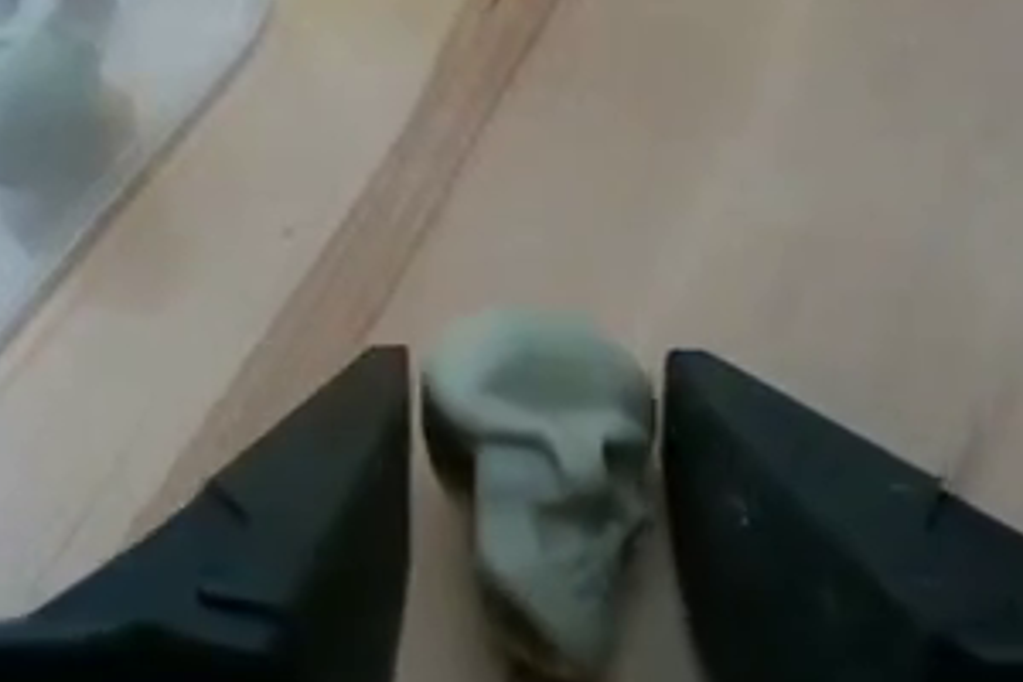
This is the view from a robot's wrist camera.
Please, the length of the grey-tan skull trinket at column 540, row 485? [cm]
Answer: 3.2 cm
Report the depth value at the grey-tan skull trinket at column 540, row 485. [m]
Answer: 0.098 m
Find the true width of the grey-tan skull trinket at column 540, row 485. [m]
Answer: 0.016 m
